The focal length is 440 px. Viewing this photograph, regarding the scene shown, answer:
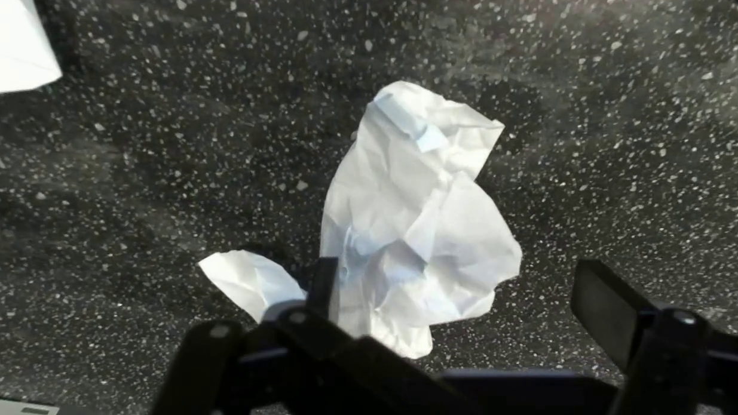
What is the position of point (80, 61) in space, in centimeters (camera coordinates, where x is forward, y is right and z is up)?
(18.2, -11.8, 6.0)

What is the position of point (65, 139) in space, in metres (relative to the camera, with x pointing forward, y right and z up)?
(0.199, -0.136, 0.031)

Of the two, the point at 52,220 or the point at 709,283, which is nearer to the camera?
the point at 52,220

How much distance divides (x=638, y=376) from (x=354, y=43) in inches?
5.96

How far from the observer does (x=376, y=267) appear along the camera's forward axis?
0.175m

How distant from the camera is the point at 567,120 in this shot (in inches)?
7.89

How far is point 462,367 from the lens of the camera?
29.0cm

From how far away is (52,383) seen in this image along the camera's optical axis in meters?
0.284

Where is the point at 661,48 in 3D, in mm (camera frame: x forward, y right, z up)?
(185, 124, 67)

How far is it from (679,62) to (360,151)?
0.144 metres

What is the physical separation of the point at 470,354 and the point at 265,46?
220mm

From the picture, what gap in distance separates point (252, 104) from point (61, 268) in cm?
14.4

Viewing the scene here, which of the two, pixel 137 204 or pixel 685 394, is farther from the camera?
pixel 137 204

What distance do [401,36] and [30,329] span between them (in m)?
0.267

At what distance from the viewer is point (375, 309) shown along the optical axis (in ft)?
0.588

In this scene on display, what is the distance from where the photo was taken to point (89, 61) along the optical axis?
0.182 meters

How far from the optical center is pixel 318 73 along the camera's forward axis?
187mm

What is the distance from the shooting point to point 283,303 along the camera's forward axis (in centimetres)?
22.2

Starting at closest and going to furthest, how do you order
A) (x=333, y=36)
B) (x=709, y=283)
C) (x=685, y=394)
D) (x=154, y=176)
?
1. (x=685, y=394)
2. (x=333, y=36)
3. (x=154, y=176)
4. (x=709, y=283)

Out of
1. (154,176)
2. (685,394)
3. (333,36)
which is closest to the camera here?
(685,394)

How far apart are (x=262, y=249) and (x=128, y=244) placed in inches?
2.69

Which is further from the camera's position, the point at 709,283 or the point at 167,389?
the point at 709,283

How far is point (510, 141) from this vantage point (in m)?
0.205
